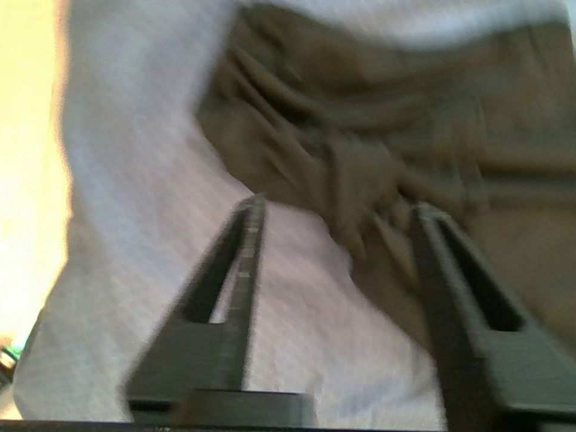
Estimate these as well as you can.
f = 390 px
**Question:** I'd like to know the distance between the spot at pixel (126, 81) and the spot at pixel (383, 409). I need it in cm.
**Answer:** The distance is about 25.2cm.

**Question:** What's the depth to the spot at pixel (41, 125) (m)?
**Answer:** 0.821m, roughly.

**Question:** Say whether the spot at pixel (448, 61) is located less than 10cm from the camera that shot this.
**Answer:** no

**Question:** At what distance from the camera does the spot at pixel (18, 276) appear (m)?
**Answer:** Roughly 0.817m.

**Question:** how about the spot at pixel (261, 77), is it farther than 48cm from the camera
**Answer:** no

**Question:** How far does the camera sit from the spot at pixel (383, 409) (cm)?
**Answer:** 24.6cm.

